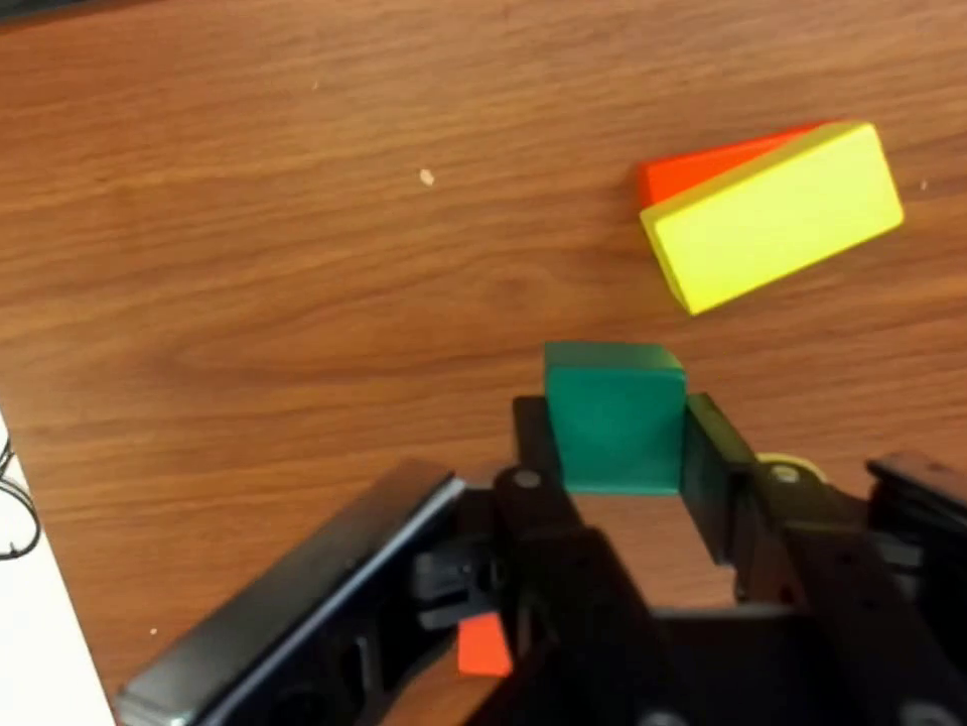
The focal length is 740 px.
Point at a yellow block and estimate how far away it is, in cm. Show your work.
Position in the image: (803, 203)
Edges: (660, 263), (886, 165)
Size in pixels = √((886 − 660)² + (263 − 165)²) = 246 px
True size ≈ 6.0 cm
Distance from the camera = focal length × true size / size in pixels = 740 × 6.0 / 246 = 18.0 cm
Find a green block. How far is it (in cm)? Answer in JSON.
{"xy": [614, 381], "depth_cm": 16.3}
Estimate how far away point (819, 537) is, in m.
0.102
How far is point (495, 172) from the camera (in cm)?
25.4
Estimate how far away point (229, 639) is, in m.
0.089
